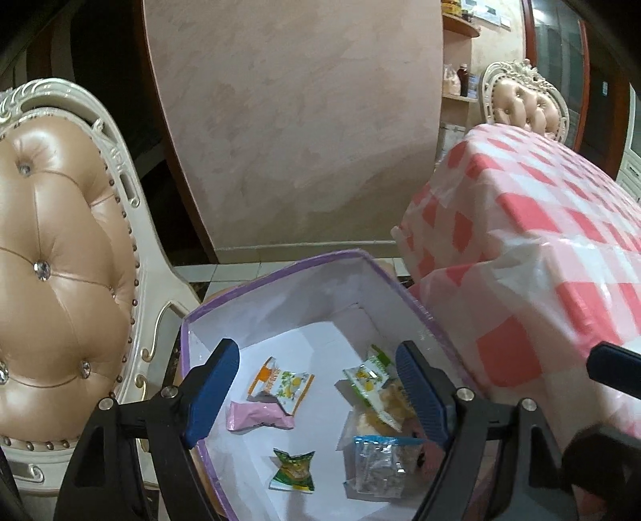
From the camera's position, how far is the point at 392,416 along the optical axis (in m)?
0.254

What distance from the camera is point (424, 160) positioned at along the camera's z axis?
811 millimetres

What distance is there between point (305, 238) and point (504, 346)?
100.4cm

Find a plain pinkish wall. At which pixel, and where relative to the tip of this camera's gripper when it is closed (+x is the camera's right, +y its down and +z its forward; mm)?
(301, 120), offset (-53, -569, 606)

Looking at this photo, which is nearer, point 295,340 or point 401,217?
point 295,340

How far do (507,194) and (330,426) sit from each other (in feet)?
1.047

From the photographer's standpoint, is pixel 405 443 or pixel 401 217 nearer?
pixel 405 443

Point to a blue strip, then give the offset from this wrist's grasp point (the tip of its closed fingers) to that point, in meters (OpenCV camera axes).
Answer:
[384, 465], offset (0.076, 0.178, 0.076)

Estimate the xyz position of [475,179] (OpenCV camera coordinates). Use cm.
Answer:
(18.5, -11.0, 22.9)

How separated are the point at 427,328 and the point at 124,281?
414 millimetres

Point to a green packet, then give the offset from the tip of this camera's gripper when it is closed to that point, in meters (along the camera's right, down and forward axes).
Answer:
(292, 469), offset (-0.028, 0.191, 0.088)

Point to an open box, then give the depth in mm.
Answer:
(280, 276), 295 mm

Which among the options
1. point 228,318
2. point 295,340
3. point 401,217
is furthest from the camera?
point 401,217

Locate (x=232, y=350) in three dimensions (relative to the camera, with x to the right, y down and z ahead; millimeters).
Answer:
(-38, 35, 105)

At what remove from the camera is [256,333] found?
0.333 meters

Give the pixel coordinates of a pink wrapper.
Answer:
(258, 417)

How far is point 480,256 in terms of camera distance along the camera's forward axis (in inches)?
8.17

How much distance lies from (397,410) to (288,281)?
0.692 feet

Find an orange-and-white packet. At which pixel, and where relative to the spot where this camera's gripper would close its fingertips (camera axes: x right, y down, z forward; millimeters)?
(278, 380), offset (-49, 102, 163)

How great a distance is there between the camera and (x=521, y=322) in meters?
0.129

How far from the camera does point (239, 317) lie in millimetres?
301

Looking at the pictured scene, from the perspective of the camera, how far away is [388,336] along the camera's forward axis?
0.326 m

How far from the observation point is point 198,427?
0.062m
